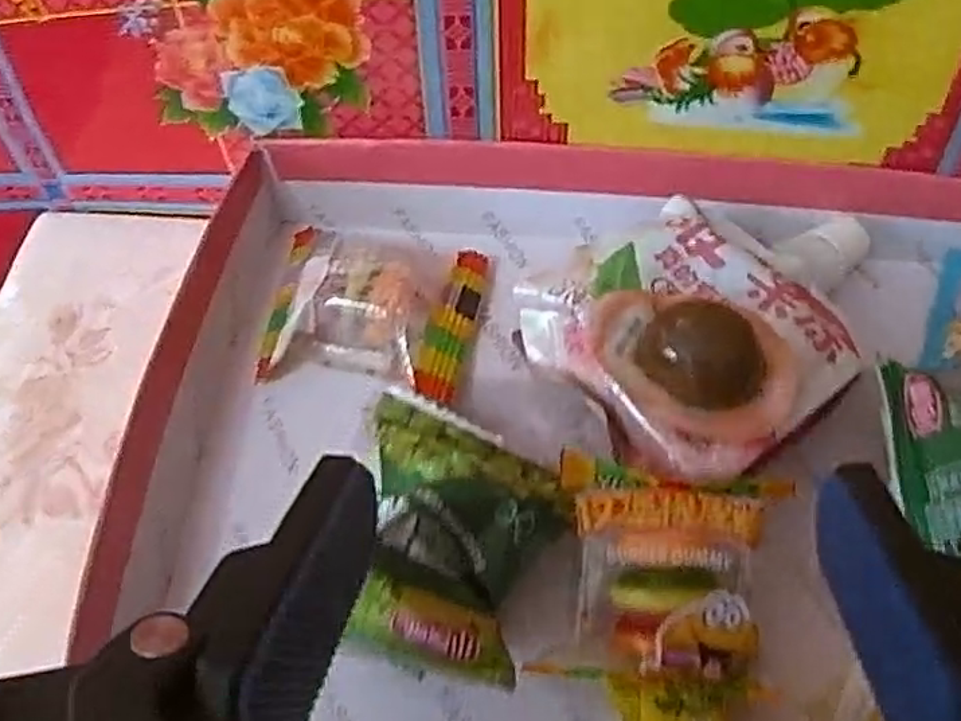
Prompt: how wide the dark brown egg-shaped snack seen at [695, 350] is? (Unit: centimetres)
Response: roughly 2.8 centimetres

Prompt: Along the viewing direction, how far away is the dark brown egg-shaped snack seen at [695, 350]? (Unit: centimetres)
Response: roughly 17.1 centimetres

